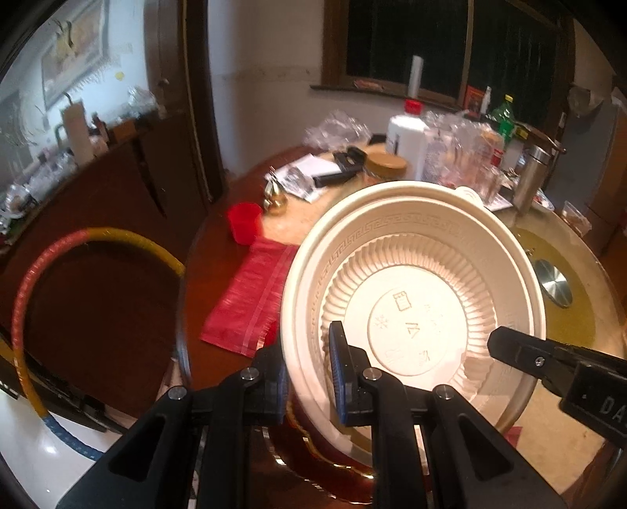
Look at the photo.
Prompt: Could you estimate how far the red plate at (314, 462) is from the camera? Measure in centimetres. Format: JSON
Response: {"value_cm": 12.1}

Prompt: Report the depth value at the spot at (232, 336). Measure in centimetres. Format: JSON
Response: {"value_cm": 24.7}

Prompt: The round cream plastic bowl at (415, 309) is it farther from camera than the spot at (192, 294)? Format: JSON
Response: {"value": false}

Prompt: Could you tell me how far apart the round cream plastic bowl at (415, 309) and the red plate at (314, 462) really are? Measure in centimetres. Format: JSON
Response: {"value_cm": 12.2}

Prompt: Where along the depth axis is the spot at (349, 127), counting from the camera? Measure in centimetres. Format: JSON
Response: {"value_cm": 58.0}

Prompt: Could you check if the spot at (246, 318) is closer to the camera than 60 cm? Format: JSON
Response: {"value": true}

